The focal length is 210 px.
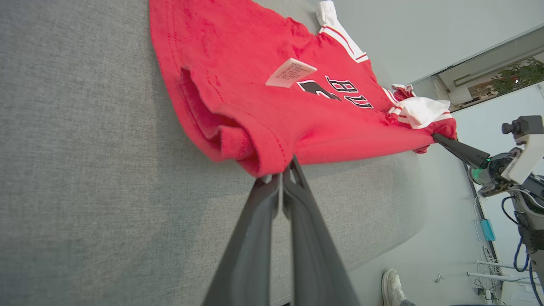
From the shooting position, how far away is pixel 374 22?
2.616 ft

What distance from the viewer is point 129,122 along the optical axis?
0.139m

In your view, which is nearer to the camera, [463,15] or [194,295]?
[194,295]

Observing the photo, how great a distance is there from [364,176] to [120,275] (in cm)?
31.5

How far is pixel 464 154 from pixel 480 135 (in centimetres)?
376.0

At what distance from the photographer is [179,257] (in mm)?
145

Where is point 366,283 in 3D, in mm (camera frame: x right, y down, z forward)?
(378, 559, 819)

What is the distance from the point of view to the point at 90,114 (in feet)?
0.413

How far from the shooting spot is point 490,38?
0.866 m

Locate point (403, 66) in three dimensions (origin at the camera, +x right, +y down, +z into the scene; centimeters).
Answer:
(67.0, -41.0, 104.8)

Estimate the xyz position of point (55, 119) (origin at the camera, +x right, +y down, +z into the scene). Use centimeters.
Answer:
(-12.7, -1.5, 11.5)

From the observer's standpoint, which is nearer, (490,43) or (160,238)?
(160,238)

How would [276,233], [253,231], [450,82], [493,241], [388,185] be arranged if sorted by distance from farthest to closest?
[450,82] → [493,241] → [388,185] → [276,233] → [253,231]

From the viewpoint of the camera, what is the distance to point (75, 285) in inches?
4.26

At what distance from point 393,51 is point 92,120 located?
114.5 cm

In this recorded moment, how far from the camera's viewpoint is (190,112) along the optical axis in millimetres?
143

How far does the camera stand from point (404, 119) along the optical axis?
0.994 feet

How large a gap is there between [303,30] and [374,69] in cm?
33.0

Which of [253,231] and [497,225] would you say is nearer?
[253,231]

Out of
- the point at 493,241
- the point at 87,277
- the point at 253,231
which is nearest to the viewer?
the point at 253,231

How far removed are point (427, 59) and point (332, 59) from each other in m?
0.988

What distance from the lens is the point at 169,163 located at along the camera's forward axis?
0.150 m

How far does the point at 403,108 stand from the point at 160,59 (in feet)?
1.033
